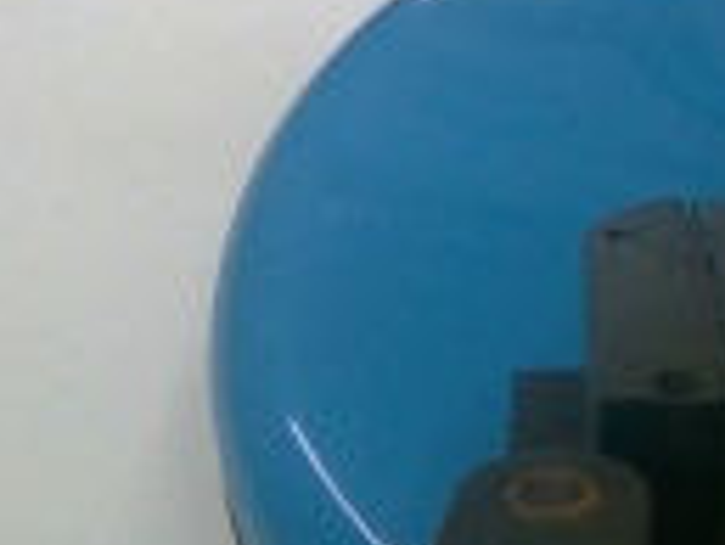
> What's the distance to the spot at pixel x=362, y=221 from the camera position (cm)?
14.1 centimetres.
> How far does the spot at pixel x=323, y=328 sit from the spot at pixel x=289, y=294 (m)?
0.007 metres.
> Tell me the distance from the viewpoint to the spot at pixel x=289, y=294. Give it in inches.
5.4 inches.
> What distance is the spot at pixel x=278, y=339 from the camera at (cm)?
13.5 centimetres.
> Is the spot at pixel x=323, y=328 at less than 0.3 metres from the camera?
Yep.
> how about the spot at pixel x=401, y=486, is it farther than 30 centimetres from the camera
Nope.
